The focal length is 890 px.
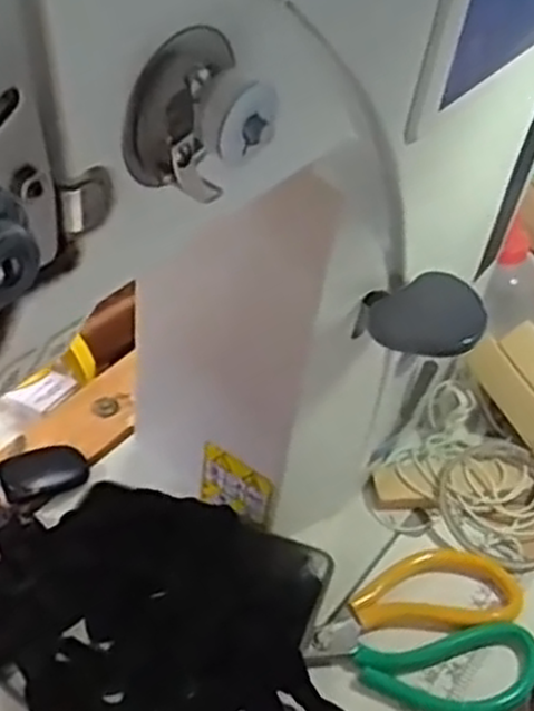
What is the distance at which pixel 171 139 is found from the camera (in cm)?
20.9

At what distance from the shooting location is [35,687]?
1.505 feet

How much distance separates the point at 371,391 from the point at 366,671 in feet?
0.501

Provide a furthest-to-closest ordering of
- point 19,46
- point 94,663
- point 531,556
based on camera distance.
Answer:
point 531,556 > point 94,663 > point 19,46

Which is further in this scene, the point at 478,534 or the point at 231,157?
the point at 478,534

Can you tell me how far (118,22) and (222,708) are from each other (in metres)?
0.361

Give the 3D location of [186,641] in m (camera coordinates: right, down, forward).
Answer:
(-0.041, 0.148, 0.462)

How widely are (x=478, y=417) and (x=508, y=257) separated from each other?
113mm

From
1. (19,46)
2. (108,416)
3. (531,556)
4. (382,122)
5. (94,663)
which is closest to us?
(19,46)

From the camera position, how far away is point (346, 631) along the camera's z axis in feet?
1.614

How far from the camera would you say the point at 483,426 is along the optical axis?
60.4cm

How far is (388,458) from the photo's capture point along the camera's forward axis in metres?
0.595

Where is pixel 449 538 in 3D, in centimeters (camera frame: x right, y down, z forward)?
(11.6, 11.6, 55.3)

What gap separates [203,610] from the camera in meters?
0.466

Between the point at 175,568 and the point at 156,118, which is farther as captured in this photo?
the point at 175,568

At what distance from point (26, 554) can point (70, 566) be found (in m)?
0.023

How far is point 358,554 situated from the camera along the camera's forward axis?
547mm

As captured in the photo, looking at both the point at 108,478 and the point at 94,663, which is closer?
the point at 94,663

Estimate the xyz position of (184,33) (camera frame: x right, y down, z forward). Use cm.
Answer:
(-1.9, -7.4, 21.2)

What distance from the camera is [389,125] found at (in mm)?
320

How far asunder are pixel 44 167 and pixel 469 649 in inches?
15.72

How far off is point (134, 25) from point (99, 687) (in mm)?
358

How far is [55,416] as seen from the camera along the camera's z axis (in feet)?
1.983
